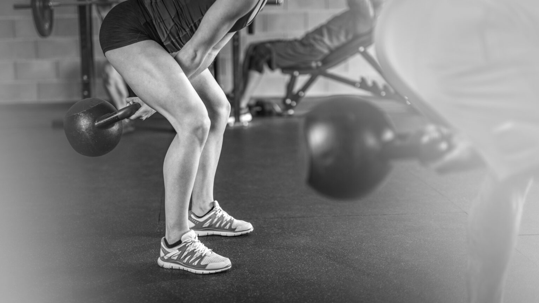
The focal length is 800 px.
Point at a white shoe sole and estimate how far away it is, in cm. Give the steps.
Position in the image: (188, 269)
Edges: (157, 263), (230, 268)
Size in the image = √((230 − 157)² + (268 − 263)²) = 73 px
Real size ≈ 25.3 cm
Depth = focal length × real size ÷ size in the image = 800 × 25.3 ÷ 73 = 277.3 cm
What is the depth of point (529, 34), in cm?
198.2
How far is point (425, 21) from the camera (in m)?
2.001
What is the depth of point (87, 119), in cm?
267.3
